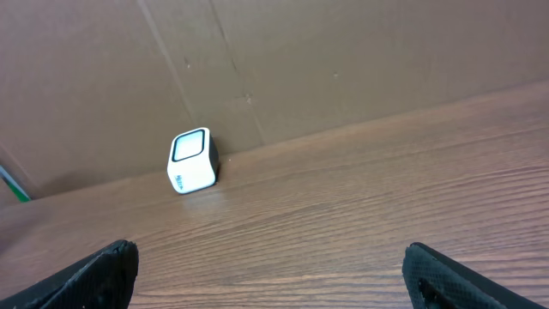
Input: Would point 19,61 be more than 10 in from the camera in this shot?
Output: Yes
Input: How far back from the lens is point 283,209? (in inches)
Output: About 16.6 in
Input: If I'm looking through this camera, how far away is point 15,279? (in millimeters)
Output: About 482 mm
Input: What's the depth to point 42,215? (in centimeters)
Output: About 71.7 cm
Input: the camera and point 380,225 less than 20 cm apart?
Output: No
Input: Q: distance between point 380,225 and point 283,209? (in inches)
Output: About 5.7 in
